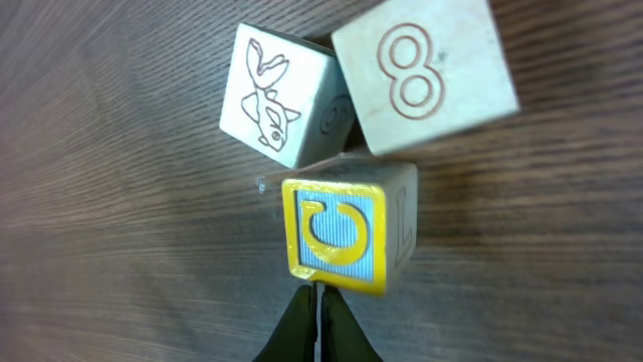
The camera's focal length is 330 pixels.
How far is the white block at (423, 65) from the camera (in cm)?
6.3
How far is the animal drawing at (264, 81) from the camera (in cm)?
8.2
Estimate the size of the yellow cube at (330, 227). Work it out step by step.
Actual size ≈ 3.9 cm
Edges: (285, 226), (416, 229)
Apparent size = √((416 - 285)² + (229 - 226)²) = 131 px
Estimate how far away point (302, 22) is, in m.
0.107
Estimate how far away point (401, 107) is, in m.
0.068
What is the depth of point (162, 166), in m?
0.163
